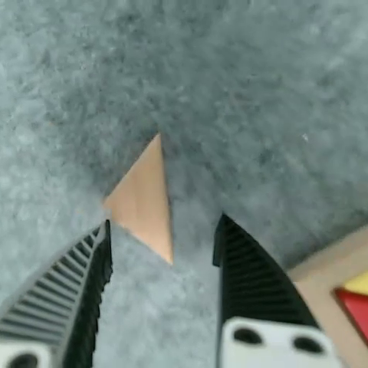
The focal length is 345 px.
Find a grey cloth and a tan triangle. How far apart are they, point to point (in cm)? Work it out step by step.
Grey cloth: at (19, 92), depth ~ 13.8 cm
Tan triangle: at (141, 201), depth ~ 13.7 cm
Gap in the image plane ~ 6.5 cm
Depth gap = 13.8 - 13.7 = 0.1 cm
Distance = sqrt(gap in the image plane**2 + depth gap**2) = sqrt(6.5**2 + 0.1**2) = 6.5 cm
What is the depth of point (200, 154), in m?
0.132
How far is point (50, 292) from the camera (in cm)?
9.2
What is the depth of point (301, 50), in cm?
11.9
